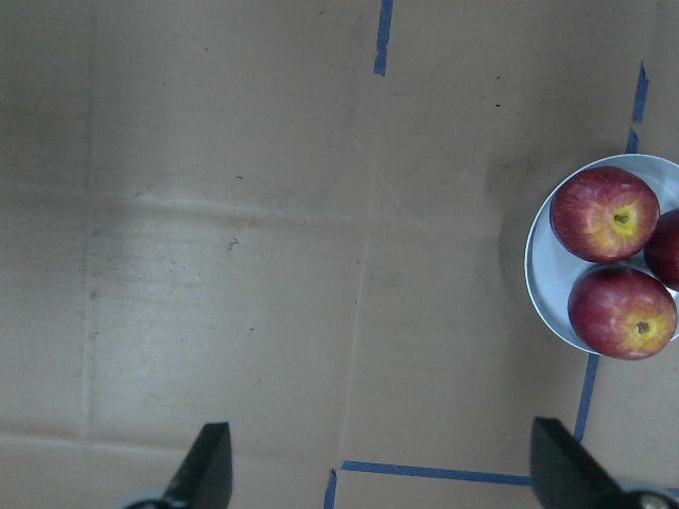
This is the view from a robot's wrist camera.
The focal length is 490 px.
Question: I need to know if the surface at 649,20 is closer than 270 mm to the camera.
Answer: no

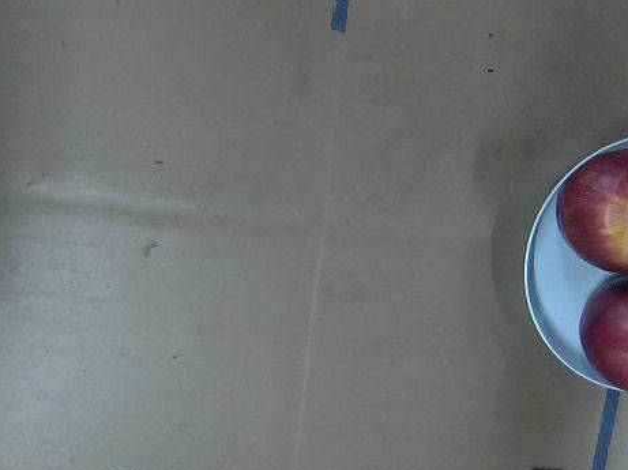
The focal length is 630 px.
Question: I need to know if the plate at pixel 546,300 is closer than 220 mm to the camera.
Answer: no

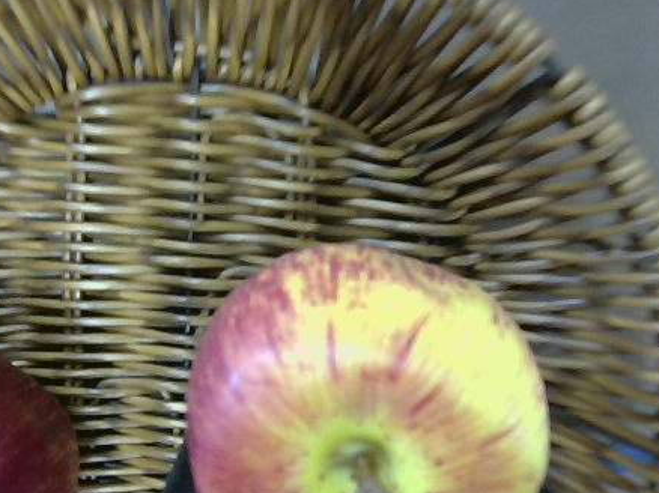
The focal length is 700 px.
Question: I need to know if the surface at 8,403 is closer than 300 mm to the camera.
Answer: yes

